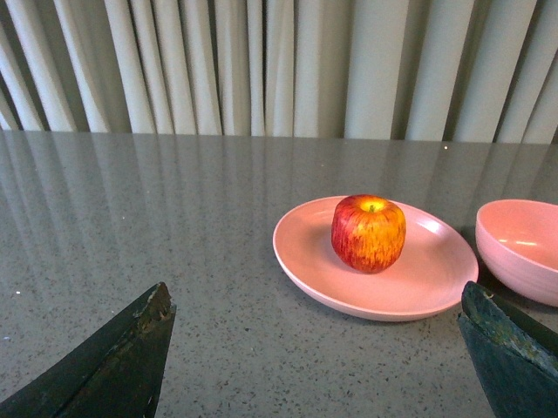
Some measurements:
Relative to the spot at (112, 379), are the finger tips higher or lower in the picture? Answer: Higher
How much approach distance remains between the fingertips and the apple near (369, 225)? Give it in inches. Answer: Approx. 7.2 inches
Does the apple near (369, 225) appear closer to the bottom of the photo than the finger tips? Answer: No
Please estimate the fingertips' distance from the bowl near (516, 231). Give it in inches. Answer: Approx. 14.5 inches
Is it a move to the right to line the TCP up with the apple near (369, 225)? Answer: Yes
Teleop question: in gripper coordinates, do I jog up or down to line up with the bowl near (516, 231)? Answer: Down
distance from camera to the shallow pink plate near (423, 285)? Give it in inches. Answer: Approx. 12.8 inches
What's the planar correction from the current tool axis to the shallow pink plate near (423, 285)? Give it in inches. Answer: Right by 5.0 inches, down by 6.0 inches
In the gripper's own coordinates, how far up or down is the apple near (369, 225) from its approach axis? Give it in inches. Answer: Down by 3.6 inches
